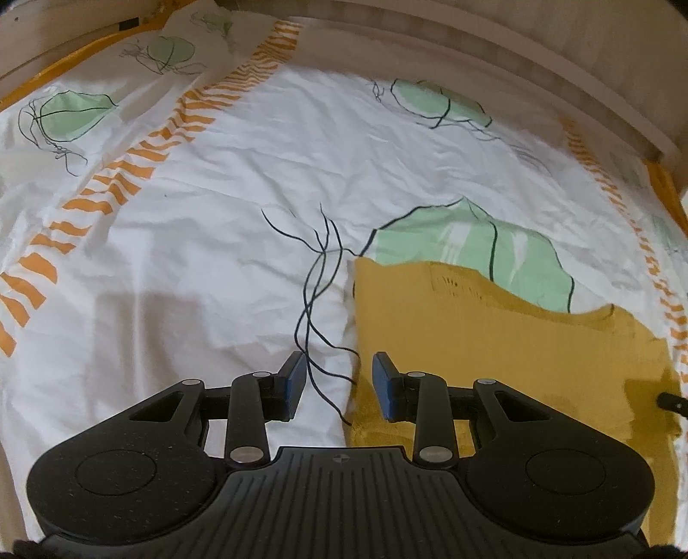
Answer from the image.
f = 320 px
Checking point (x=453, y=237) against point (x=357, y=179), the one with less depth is point (x=453, y=237).
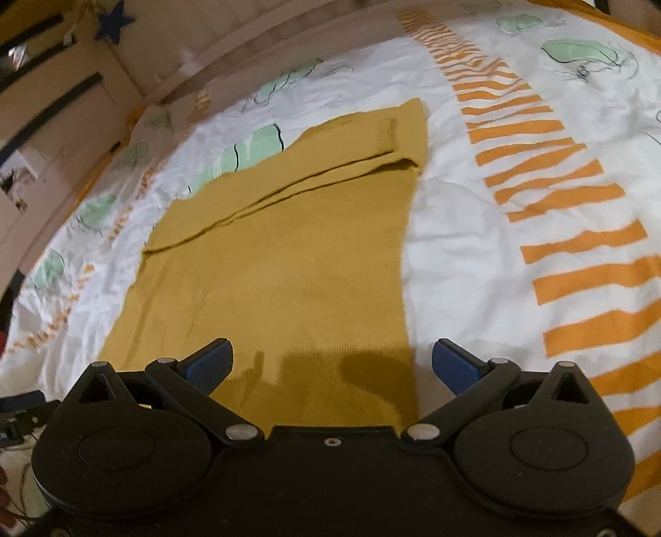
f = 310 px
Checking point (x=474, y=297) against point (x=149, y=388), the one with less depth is point (x=149, y=388).
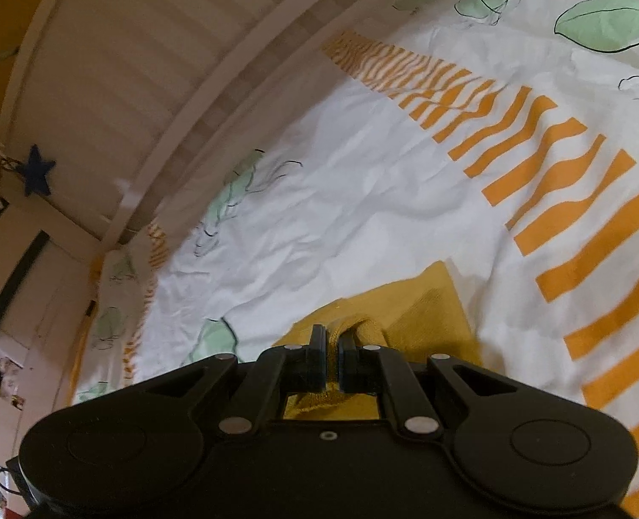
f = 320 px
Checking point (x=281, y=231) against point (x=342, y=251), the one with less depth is point (x=342, y=251).
